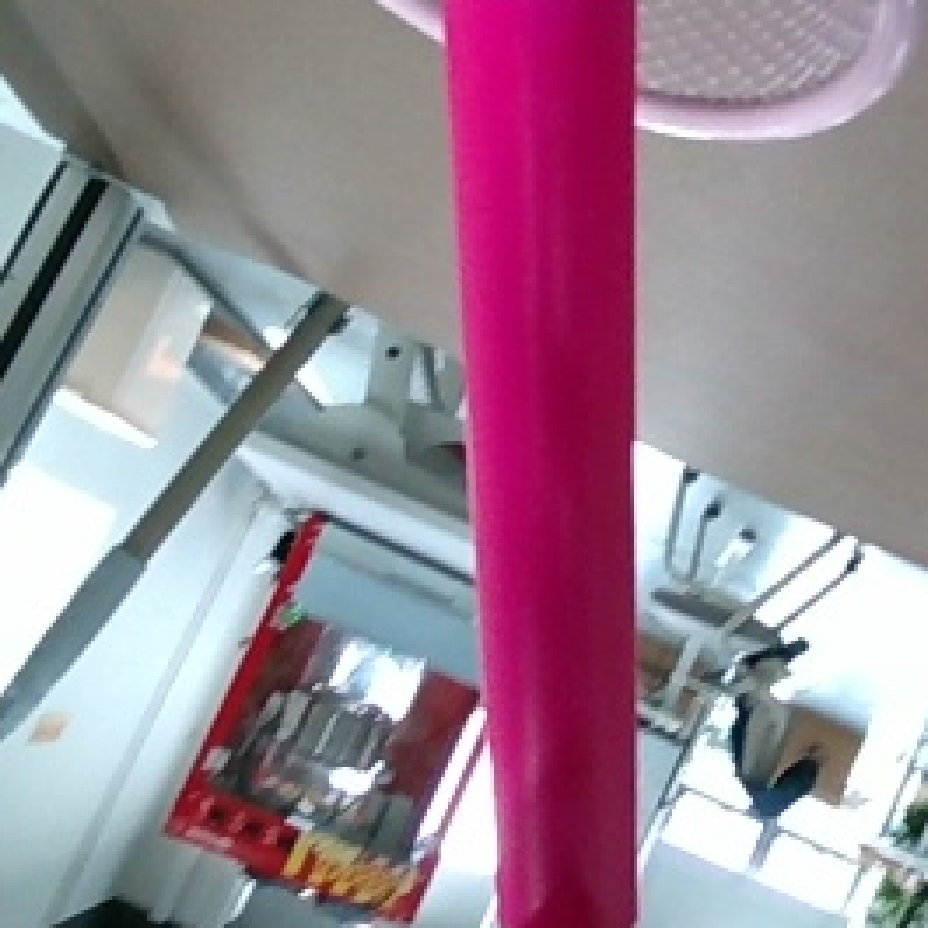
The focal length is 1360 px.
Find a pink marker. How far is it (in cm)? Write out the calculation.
Pixel: (541, 474)
Edges: (476, 570), (634, 565)
Apparent size = √((634 - 476)² + (570 - 565)²) = 158 px
Actual size ≈ 1.3 cm
Distance = focal length · actual size / apparent size = 1360 · 1.3 / 158 = 11.2 cm
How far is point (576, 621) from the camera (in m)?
0.109
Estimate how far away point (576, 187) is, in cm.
9.4
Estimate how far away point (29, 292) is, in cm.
81.3
